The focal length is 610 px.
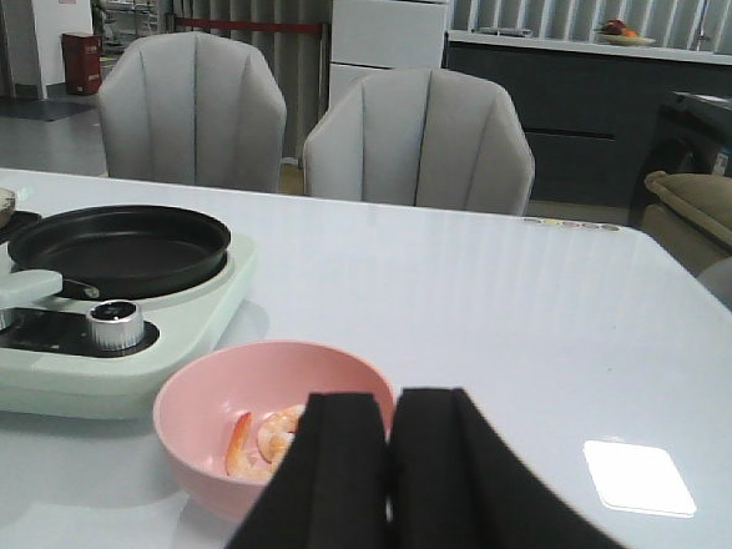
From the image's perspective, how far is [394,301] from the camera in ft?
2.002

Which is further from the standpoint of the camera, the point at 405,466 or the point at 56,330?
the point at 56,330

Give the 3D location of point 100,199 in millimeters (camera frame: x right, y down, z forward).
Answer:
(-353, -101, 826)

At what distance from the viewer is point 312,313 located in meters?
0.570

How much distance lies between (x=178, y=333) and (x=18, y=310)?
0.107 metres

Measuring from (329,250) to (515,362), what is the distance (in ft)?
0.930

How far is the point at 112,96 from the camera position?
1603mm

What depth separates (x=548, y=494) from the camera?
83 millimetres

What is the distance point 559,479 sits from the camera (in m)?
0.391

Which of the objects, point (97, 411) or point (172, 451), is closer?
point (172, 451)

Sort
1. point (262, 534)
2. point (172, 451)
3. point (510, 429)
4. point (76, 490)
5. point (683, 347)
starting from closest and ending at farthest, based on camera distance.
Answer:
1. point (262, 534)
2. point (172, 451)
3. point (76, 490)
4. point (510, 429)
5. point (683, 347)

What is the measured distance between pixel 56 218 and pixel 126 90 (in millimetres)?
1249

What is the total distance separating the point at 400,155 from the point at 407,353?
2.908 ft

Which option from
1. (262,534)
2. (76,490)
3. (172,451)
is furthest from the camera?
(76,490)

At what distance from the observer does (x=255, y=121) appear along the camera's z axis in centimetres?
169.2

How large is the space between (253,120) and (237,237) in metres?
1.211

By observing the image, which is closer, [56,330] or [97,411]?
[97,411]

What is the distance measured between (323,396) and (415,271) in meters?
0.577

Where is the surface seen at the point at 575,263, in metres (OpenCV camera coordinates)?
(0.253, -0.013, 0.741)

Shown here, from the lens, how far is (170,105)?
1.715 meters

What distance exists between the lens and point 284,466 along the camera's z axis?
0.092m

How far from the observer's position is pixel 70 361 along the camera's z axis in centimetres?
36.4

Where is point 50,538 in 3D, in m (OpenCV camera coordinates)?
(-0.163, 0.136, 0.322)
